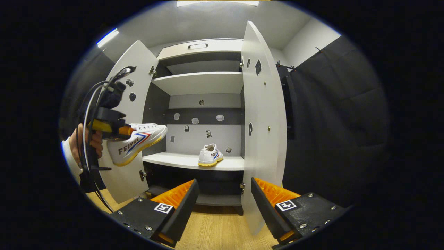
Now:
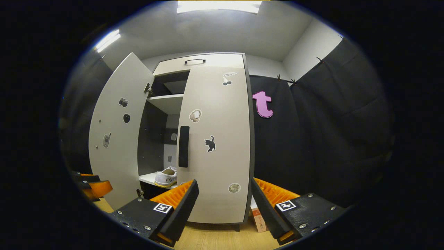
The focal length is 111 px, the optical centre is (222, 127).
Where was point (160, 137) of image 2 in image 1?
[162, 117]
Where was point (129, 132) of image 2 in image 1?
[134, 110]
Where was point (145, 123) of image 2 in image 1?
[149, 103]
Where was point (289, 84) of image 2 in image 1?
[289, 69]
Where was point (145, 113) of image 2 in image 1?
[149, 93]
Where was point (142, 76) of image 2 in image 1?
[147, 60]
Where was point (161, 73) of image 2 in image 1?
[165, 57]
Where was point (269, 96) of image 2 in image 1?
hidden
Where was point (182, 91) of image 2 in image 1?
[186, 72]
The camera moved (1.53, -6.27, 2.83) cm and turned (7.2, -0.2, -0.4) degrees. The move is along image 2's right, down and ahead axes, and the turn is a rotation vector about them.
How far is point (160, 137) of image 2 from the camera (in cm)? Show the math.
Same point in image 1: (162, 117)
Lens distortion: too large to triangulate
Depth by eye ≈ 63.6 cm
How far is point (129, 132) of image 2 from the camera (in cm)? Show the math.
Same point in image 1: (134, 110)
Lens distortion: too large to triangulate
Depth by eye ≈ 36.0 cm
